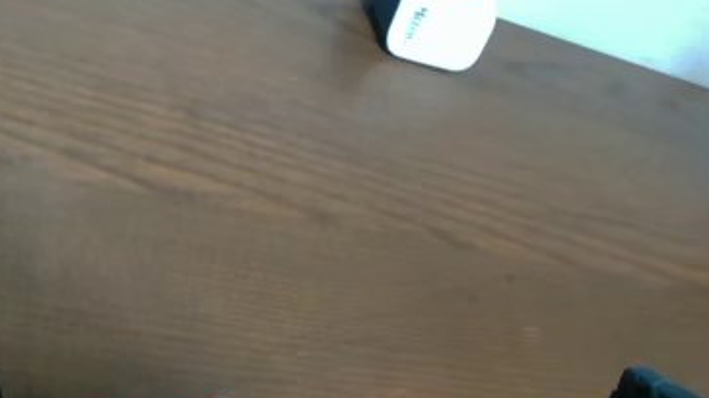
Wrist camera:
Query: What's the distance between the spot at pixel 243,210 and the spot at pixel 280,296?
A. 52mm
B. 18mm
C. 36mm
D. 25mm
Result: A. 52mm
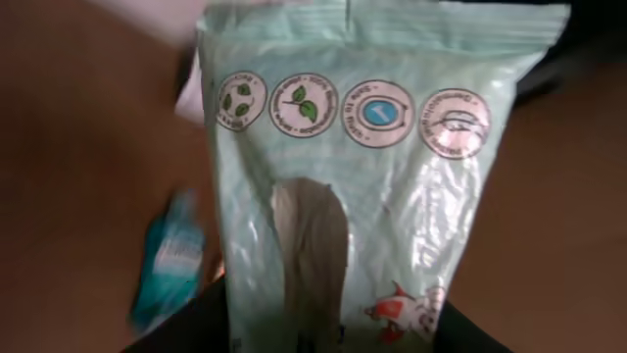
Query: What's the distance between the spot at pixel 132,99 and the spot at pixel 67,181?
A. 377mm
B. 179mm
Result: B. 179mm
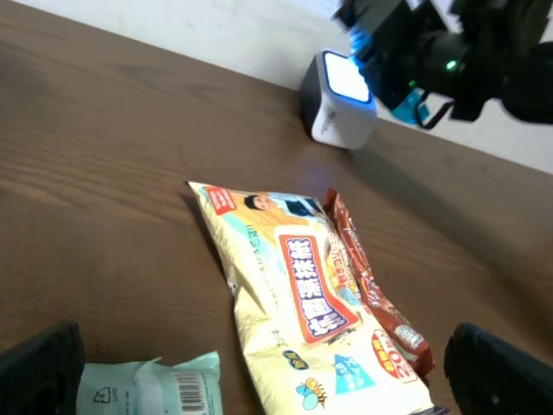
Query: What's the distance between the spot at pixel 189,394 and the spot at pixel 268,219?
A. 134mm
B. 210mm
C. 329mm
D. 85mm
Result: A. 134mm
